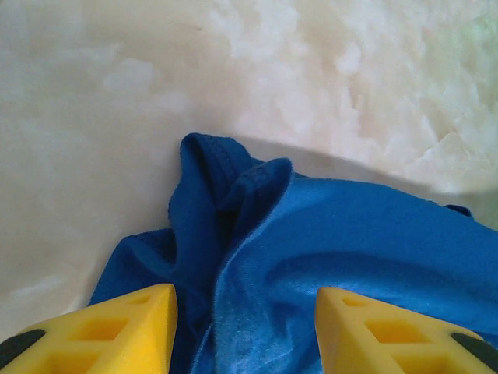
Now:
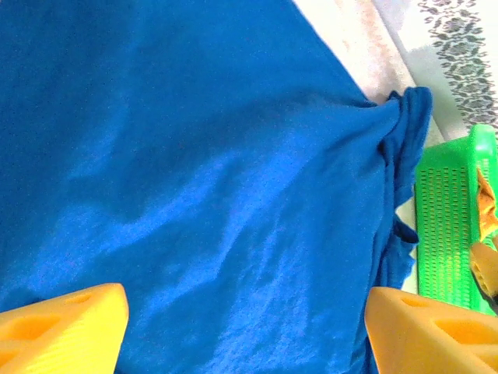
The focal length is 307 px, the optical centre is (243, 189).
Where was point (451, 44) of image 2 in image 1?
out of view
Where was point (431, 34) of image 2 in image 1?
out of view
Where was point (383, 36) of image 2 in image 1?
out of view
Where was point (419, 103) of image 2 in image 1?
out of view
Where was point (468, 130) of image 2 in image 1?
out of view
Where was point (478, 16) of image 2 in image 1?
out of view
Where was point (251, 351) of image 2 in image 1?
out of view
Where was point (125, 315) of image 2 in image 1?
on the gripper
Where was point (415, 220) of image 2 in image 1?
out of view
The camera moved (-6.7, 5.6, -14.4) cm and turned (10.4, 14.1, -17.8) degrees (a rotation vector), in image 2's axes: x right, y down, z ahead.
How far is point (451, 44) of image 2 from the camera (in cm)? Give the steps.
Same point in image 1: out of view, so can't triangulate
Depth ~ 52.7 cm
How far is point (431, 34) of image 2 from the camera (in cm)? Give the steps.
Same point in image 1: out of view, so can't triangulate
Depth ~ 51.8 cm
